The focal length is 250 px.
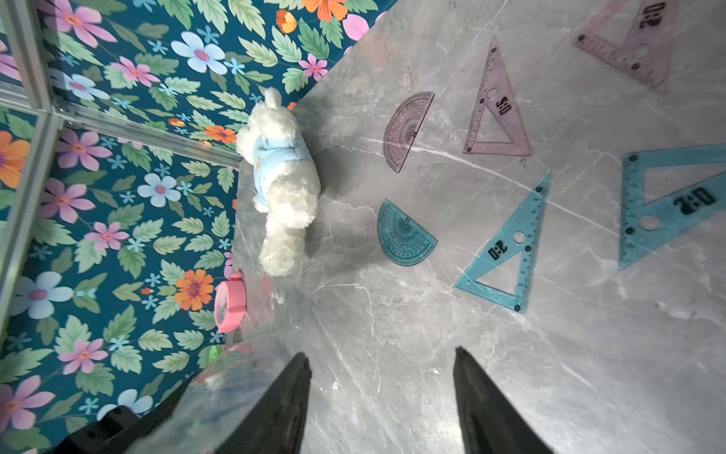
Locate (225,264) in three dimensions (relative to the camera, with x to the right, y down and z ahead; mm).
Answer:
(-469, 127, 795)

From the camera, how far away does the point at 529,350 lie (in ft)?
0.696

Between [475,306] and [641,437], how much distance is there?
0.124m

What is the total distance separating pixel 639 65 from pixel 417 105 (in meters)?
0.204

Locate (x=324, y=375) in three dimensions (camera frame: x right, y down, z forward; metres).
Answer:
(-0.077, 0.222, 0.390)

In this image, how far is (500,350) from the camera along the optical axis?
228 millimetres

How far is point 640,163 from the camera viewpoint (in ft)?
0.593

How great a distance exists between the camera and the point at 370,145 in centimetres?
38.5

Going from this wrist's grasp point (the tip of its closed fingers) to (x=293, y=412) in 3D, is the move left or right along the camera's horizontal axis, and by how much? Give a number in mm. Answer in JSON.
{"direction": "left", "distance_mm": 26}

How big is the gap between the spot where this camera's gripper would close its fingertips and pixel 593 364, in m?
0.187

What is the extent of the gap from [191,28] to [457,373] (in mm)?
603

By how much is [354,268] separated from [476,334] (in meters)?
0.184

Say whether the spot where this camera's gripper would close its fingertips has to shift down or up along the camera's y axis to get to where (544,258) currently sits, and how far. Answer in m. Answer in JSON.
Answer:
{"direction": "up", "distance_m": 0.021}

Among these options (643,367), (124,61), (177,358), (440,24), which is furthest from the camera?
(177,358)

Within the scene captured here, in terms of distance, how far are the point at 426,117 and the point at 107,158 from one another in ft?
2.660

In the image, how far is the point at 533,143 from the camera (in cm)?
23.1

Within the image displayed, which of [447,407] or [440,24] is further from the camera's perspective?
[440,24]

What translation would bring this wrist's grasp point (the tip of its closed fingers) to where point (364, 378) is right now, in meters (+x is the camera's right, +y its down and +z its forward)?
(-0.014, 0.142, 0.238)

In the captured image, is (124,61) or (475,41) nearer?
(475,41)

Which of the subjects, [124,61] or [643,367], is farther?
[124,61]

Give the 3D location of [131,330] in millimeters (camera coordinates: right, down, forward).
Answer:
(-597, 250, 622)

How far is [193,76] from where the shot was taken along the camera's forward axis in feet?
1.736

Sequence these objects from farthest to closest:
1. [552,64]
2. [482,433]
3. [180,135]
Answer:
[180,135] → [552,64] → [482,433]

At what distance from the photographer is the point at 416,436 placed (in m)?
0.272

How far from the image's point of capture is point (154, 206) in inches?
27.36

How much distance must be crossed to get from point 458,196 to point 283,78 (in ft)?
1.543

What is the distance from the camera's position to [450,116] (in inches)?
11.62
